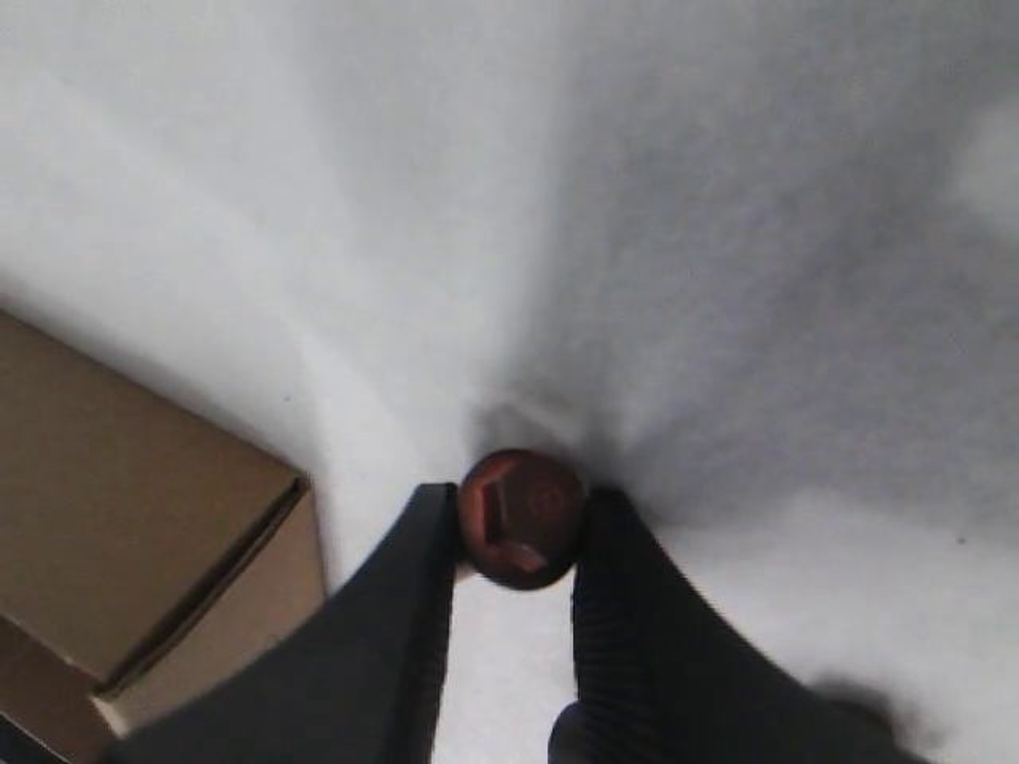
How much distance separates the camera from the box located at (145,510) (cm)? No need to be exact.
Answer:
14
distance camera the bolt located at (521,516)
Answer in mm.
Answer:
107
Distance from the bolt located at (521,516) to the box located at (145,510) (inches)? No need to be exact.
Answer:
3
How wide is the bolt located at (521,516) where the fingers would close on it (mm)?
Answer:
17
